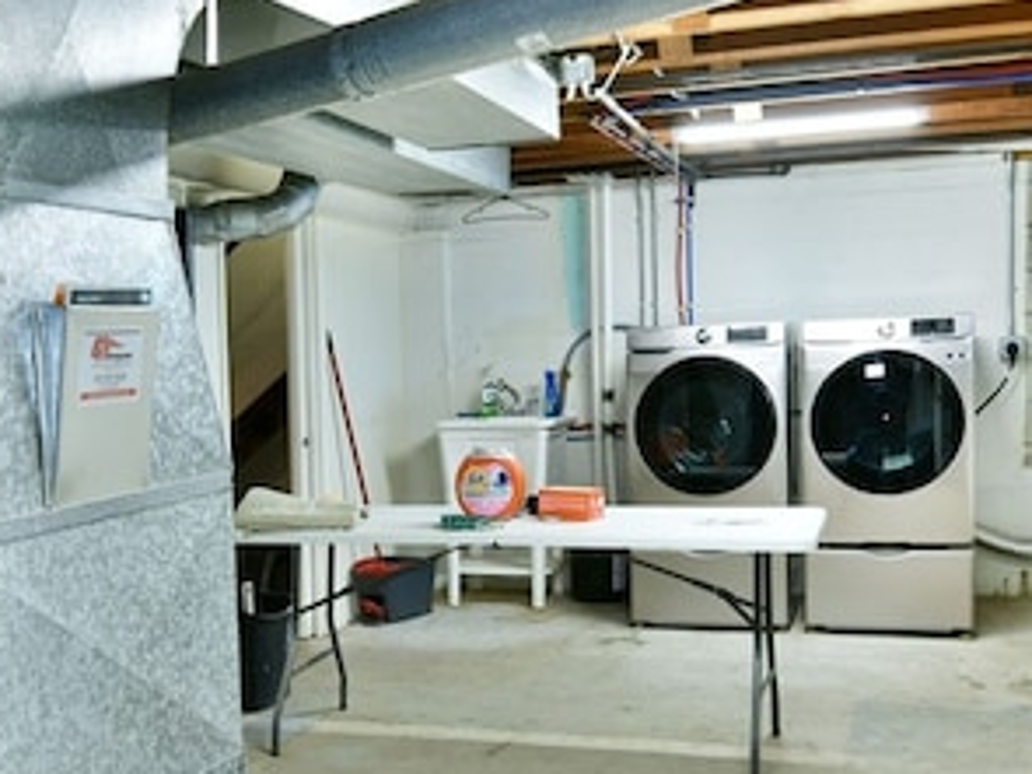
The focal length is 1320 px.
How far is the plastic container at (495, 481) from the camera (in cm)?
445.3
